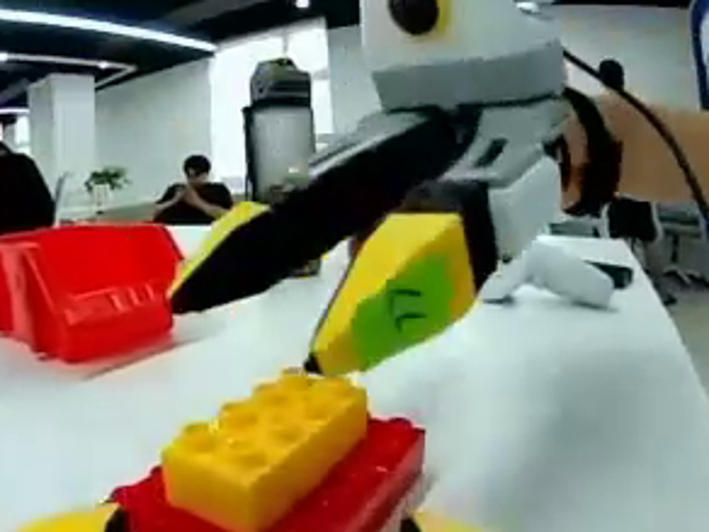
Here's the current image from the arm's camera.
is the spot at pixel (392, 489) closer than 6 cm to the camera nope
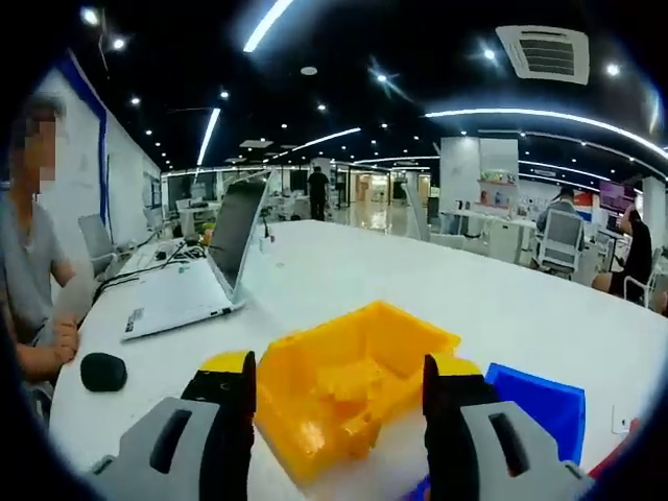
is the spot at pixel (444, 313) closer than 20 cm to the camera nope
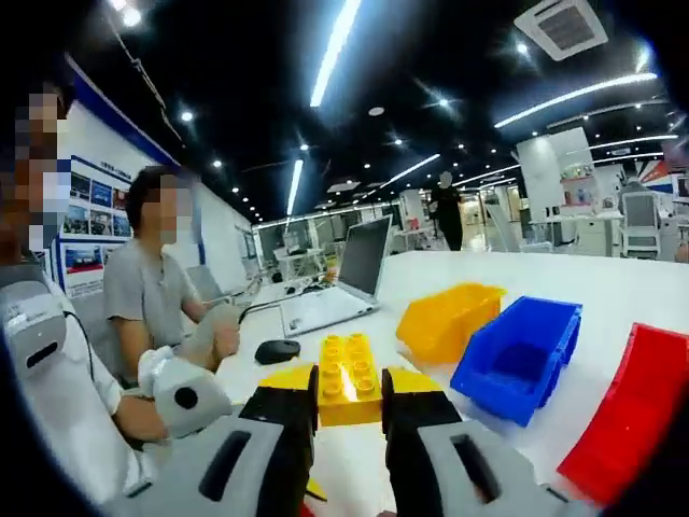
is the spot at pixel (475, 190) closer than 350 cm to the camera nope
